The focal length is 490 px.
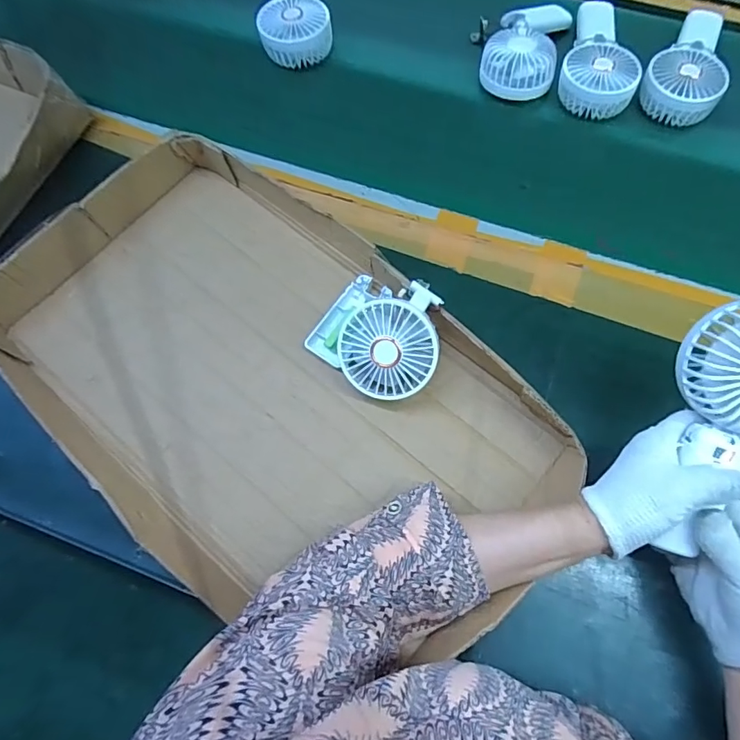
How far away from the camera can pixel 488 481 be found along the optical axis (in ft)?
1.398

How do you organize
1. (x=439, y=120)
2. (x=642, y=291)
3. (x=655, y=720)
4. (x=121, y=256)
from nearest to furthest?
1. (x=655, y=720)
2. (x=642, y=291)
3. (x=121, y=256)
4. (x=439, y=120)

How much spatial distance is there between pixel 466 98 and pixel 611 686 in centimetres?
65.3

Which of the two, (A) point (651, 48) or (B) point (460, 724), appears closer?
(B) point (460, 724)

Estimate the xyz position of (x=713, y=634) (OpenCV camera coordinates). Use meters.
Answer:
(0.249, 0.191, 0.321)

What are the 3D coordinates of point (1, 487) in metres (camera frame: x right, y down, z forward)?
(-0.330, 0.109, 0.476)

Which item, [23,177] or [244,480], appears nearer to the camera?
[244,480]

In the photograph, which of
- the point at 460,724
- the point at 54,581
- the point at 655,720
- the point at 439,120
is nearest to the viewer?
the point at 460,724

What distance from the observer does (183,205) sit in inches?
22.60

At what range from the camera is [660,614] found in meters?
0.383

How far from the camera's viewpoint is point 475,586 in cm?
33.8

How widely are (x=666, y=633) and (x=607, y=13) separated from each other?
70.2cm

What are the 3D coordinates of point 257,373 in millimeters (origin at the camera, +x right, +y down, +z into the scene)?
(-106, 5, 489)

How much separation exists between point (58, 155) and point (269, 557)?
1.662 feet

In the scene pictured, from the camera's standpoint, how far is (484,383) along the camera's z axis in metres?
0.451

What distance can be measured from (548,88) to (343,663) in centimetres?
63.5

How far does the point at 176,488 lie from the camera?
46.1 centimetres

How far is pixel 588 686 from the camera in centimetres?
35.8

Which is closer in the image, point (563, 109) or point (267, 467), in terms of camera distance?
point (267, 467)

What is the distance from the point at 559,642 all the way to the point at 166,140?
60.9cm

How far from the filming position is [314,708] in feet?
0.769

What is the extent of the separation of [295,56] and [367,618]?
2.123ft

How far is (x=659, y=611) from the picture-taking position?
38.3cm
